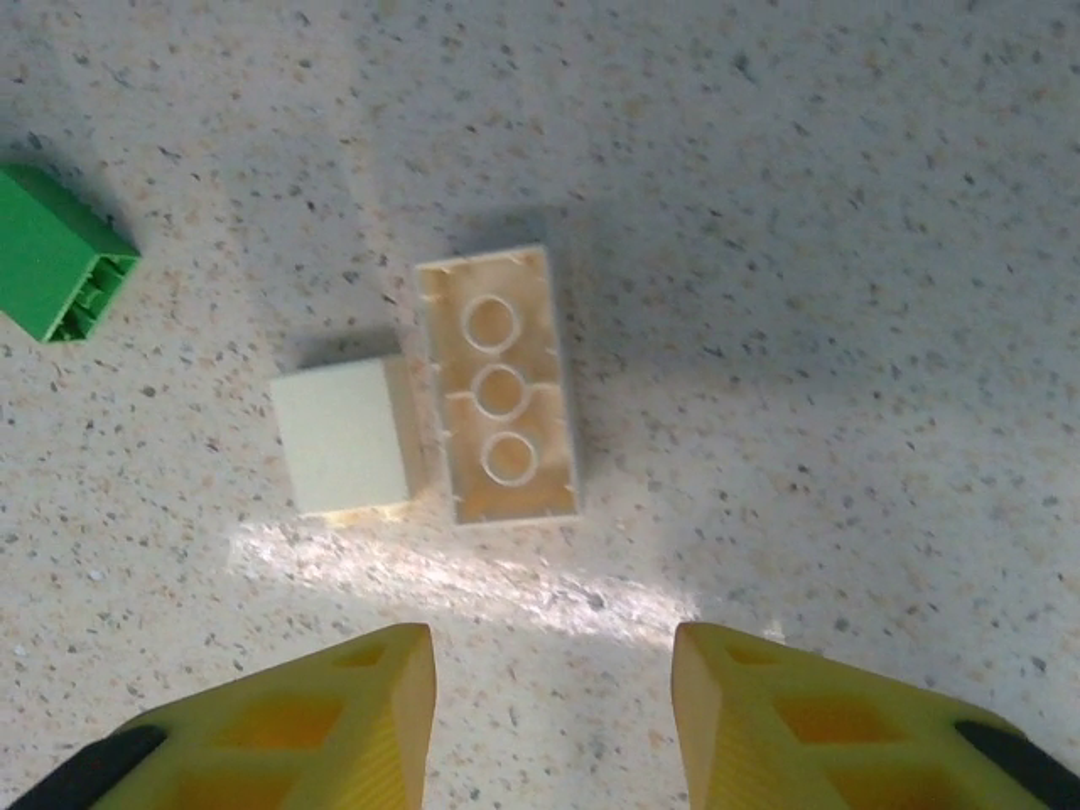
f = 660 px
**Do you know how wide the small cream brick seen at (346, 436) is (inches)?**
1.4 inches

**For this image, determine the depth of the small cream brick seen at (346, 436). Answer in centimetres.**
16.7 centimetres

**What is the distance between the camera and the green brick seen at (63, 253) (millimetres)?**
169 millimetres

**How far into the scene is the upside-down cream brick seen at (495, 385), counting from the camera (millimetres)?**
155 millimetres

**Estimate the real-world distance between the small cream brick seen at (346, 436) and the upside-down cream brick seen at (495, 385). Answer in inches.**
1.7 inches

